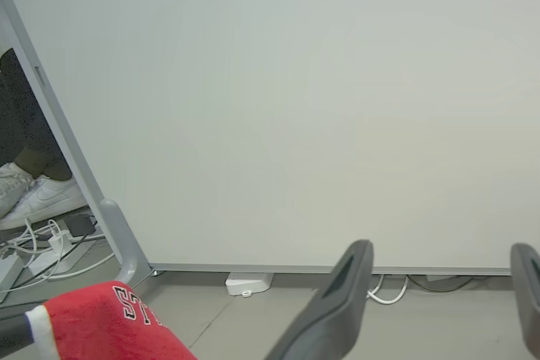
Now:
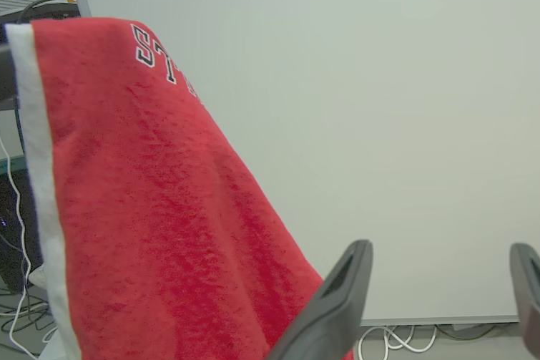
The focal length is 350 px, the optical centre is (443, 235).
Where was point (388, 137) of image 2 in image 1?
[350, 38]
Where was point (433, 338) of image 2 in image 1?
[403, 289]
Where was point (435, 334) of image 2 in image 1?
[407, 284]
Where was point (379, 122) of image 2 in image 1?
[337, 17]
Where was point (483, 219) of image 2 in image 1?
[465, 154]
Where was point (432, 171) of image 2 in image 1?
[405, 89]
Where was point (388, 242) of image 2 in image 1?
[350, 178]
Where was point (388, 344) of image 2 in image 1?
hidden
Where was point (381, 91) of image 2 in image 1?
out of view
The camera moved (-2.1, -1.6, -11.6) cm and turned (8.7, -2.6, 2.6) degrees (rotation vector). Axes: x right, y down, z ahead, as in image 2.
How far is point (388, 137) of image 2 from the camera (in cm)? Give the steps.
Match in image 1: (350, 38)
Lens distortion: small
With the camera's turn undone = (350, 38) rotated by (-8.7, 2.6, -2.6) degrees = (366, 108)
Shift in y = 108 - 137 = -29 px
Pixels from centre = 108 - 235 = -127 px
Depth = (focal length * move down - pixels from centre * move ahead) / shift = (350 * (-1.6) - (-127) * (-11.6)) / (-29) = (-560 - 1473.2) / (-29) = -2033.2 / (-29) = 70.1 cm
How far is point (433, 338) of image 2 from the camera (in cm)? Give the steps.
Match in image 1: (403, 289)
Lens distortion: small
With the camera's turn undone = (403, 289) rotated by (-8.7, 2.6, -2.6) degrees = (422, 346)
Shift in x = 422 - 433 = -11 px
Pixels from centre = 422 - 443 = -21 px
Depth = (focal length * move right - pixels from centre * move ahead) / shift = (350 * (-2.1) - (-21) * (-11.6)) / (-11) = (-735 - 243.6) / (-11) = -978.6 / (-11) = 89.0 cm
